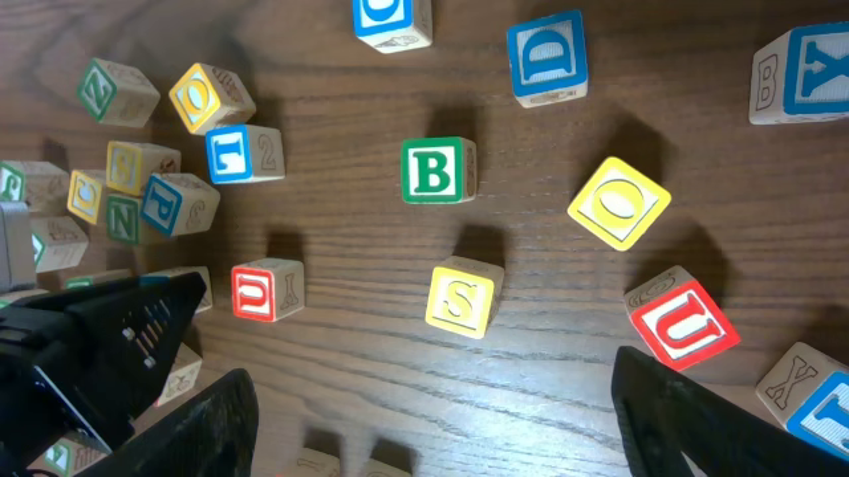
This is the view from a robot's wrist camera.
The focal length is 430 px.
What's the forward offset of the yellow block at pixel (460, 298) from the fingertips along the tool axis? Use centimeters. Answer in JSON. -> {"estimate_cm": 10.1}
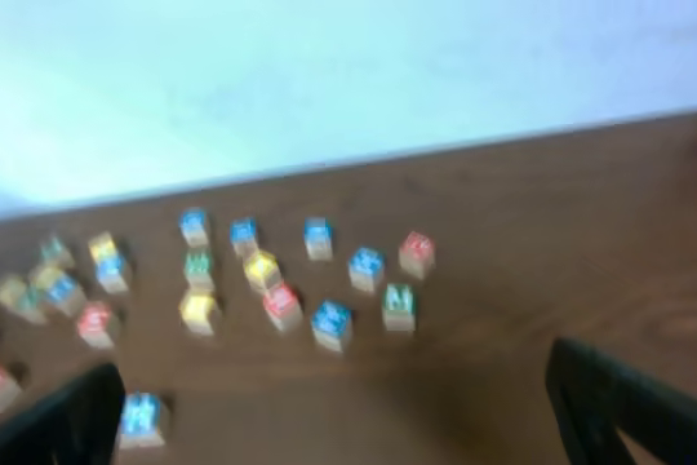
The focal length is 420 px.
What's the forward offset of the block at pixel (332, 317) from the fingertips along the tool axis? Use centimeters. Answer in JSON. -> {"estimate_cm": 27.8}
